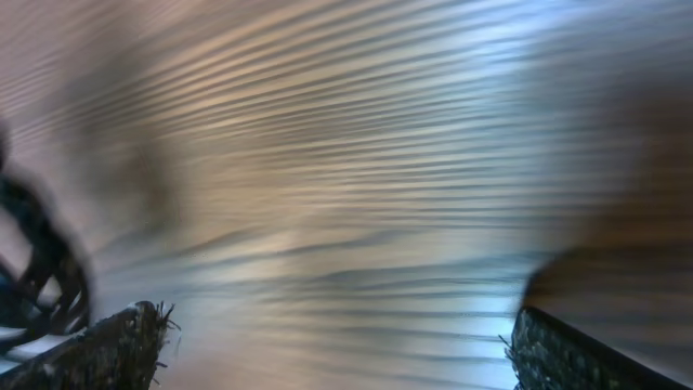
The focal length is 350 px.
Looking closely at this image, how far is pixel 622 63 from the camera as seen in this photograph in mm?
75

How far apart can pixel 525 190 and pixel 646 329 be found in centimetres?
4.4

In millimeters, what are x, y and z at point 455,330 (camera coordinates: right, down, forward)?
(37, 45, 115)

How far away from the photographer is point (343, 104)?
113mm

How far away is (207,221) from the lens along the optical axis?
0.558 ft

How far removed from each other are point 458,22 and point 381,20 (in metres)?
0.02

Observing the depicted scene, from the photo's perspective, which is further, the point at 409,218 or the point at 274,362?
the point at 274,362

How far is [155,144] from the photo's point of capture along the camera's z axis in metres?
0.17

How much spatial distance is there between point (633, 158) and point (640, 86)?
0.62 inches

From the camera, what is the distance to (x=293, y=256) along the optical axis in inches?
5.71

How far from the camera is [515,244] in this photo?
3.81 inches

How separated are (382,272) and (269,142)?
0.211ft

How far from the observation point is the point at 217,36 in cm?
13.4

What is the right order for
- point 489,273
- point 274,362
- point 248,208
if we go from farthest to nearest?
point 274,362 > point 248,208 > point 489,273

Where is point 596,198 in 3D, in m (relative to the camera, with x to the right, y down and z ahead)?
(0.061, 0.001, 0.084)

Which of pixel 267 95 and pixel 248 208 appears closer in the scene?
pixel 267 95

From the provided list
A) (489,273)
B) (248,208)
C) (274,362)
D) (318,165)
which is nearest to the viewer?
(489,273)

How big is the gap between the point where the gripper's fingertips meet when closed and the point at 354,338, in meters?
0.05

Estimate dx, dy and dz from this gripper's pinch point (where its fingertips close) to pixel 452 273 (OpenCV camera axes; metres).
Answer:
(0.034, -0.010, 0.015)

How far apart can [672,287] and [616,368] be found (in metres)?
0.04

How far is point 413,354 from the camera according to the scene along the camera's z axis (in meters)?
0.13

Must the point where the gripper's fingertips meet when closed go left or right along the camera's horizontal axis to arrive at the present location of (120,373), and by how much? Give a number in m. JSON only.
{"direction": "left", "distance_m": 0.047}

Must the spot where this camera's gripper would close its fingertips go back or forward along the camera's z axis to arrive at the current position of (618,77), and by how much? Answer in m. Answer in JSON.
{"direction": "back", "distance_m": 0.019}

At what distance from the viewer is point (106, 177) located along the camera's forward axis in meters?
0.21

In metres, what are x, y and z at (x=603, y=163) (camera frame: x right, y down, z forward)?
(0.061, -0.007, 0.081)

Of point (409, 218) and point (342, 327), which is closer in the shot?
point (409, 218)

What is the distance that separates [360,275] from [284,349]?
0.07m
